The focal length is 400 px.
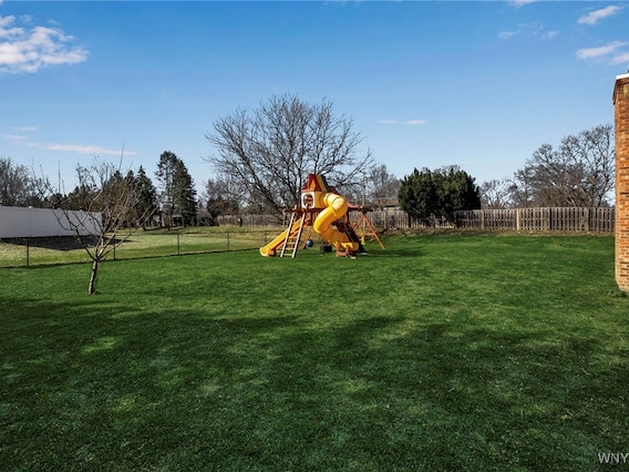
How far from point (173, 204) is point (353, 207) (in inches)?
1887

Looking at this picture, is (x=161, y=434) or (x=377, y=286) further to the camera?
(x=377, y=286)

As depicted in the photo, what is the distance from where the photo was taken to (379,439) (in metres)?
2.92

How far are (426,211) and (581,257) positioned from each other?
15.9 m

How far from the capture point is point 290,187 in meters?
27.6

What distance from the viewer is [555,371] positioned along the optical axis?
160 inches

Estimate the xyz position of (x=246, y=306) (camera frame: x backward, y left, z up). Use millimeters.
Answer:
(-7213, 1238, -1277)

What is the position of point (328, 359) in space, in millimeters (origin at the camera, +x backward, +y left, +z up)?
(-4494, -155, -1393)

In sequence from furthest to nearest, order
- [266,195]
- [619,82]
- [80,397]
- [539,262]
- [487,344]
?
[266,195] → [539,262] → [619,82] → [487,344] → [80,397]

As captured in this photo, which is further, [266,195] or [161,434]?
[266,195]

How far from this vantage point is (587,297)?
285 inches

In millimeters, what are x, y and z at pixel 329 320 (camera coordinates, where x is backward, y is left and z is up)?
(-6132, -228, -1304)

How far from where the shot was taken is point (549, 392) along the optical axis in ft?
11.8

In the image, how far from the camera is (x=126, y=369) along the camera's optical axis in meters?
4.31

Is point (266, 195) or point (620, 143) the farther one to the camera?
point (266, 195)

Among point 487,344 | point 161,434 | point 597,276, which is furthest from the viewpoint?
point 597,276

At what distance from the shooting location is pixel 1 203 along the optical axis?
4478cm

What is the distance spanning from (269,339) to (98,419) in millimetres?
2308

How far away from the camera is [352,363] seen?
4353mm

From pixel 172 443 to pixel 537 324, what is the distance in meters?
5.09

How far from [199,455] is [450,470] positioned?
1.67 meters

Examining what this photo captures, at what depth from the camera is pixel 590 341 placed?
492 cm

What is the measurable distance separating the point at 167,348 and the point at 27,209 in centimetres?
2492
